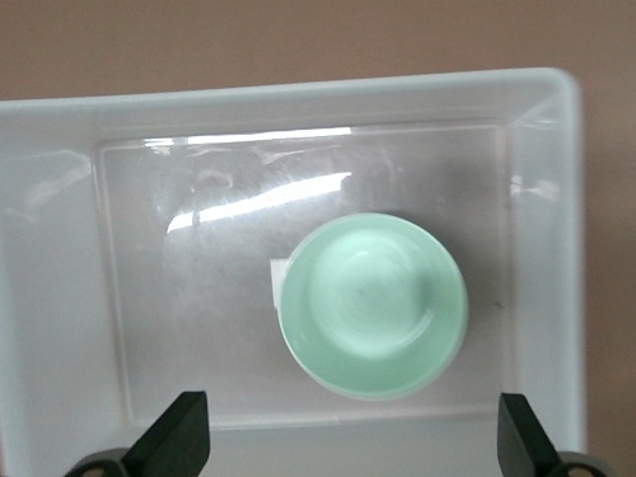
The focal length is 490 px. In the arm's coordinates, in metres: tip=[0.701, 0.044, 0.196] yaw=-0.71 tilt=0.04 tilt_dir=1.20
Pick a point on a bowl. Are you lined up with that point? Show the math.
Bowl: pixel (373, 302)
Going straight down, the gripper lands at: (373, 308)
Gap right in the picture ≈ 0.000 m
Gap up in the picture ≈ 0.005 m
Picture right, in the arm's axes = (cos(yaw), sin(yaw)) = (cos(-0.71), sin(-0.71)) = (0.758, -0.652)
Picture up, in the arm's axes = (-sin(yaw), cos(yaw)) = (0.652, 0.758)
Move = gap right * picture right + gap up * picture up = 0.000 * (0.758, -0.652) + 0.005 * (0.652, 0.758) = (0.003, 0.004) m
Target = tip + move = (0.701, 0.044) + (0.003, 0.004) = (0.704, 0.048) m
Distance to move = sqrt(0.003^2 + 0.004^2) = 0.005 m
Lined up (within 0.02 m)? 0.005 < 0.02, so yes
